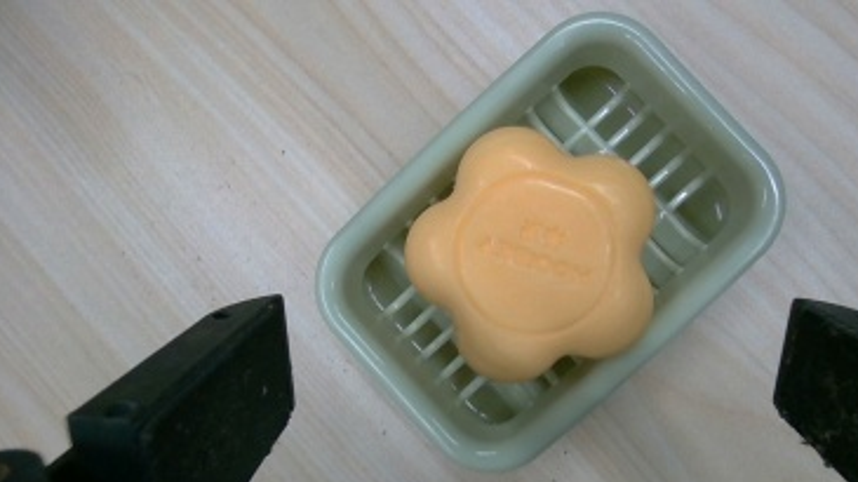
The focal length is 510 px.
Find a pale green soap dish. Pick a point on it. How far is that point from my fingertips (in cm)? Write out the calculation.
Where the fingertips would meet: pixel (528, 311), depth ≈ 11.2 cm
Pale green soap dish: pixel (365, 243), depth ≈ 14.6 cm
Forward = object depth − fingertip depth = 14.6 − 11.2 = 3.4 cm
Right of the fingertips ≈ -4.4 cm
Down from the fingertips ≈ -1.7 cm
Straight-line distance = √(forward² + right² + down²) = √(3.4² + (-4.4)² + (-1.7)²) = 5.8 cm
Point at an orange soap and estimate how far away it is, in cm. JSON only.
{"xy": [532, 250], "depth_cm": 12.1}
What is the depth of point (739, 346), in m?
0.169
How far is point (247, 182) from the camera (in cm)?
17.9
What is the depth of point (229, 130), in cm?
17.9
